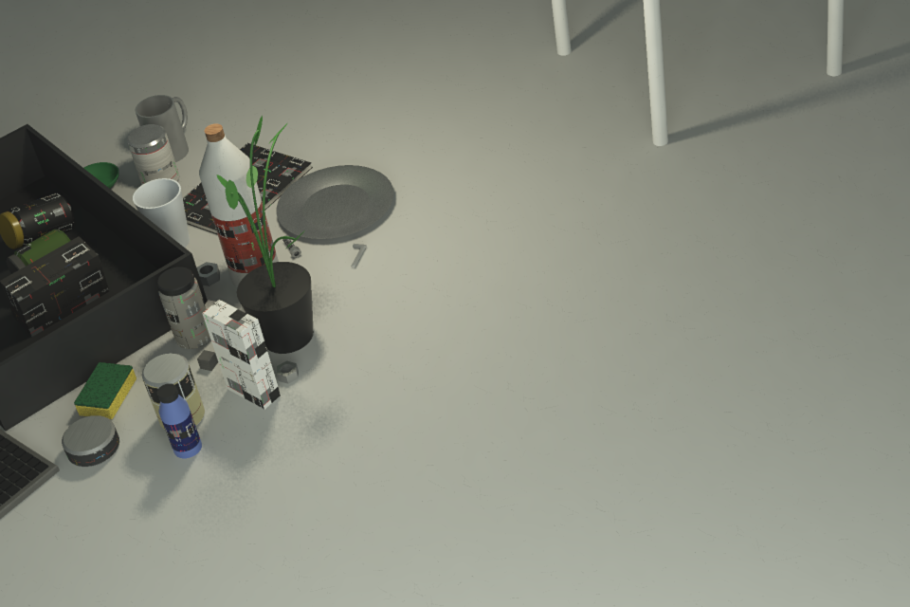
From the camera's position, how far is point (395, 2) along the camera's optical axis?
3347 millimetres

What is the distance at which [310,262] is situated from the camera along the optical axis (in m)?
2.71

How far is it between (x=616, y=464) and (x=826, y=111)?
0.94 meters

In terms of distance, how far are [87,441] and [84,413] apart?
3.94 inches

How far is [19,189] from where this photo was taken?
3.00 meters

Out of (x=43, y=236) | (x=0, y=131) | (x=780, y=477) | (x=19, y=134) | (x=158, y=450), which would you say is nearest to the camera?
(x=780, y=477)

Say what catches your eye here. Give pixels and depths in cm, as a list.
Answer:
- bottle [226, 218]: 256.7 cm
- nut [209, 273]: 268.9 cm

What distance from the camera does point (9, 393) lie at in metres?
2.46

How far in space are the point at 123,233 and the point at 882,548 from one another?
146.1 centimetres

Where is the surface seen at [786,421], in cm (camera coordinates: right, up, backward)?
(48.8, -17.4, -226.5)

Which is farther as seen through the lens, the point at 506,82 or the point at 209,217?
the point at 506,82

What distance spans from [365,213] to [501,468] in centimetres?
68.7

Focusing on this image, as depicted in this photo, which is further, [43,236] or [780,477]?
[43,236]

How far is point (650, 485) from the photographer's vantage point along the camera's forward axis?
221.0cm

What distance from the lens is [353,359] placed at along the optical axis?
249.9cm

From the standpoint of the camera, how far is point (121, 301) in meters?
2.52

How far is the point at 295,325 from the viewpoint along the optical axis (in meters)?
2.49

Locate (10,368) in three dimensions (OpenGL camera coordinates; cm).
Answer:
(-70.5, -10.3, -243.9)
